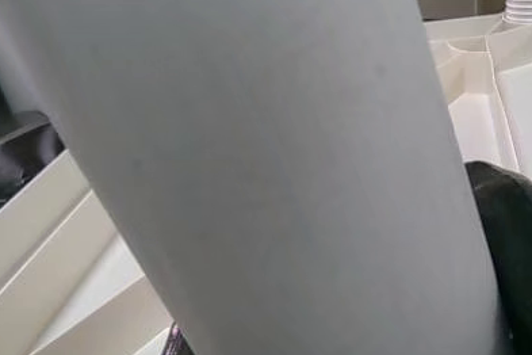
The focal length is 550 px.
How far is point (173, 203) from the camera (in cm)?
5.6
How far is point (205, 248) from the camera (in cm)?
5.5
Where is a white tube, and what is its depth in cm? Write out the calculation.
Position in the image: (217, 29)
Edges: (118, 225), (425, 46)
Size in the image = √((425 − 118)² + (225 − 46)²) = 355 px
Actual size ≈ 3.8 cm
Depth = focal length × actual size / size in the image = 550 × 3.8 / 355 = 5.9 cm
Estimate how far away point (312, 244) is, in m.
0.05
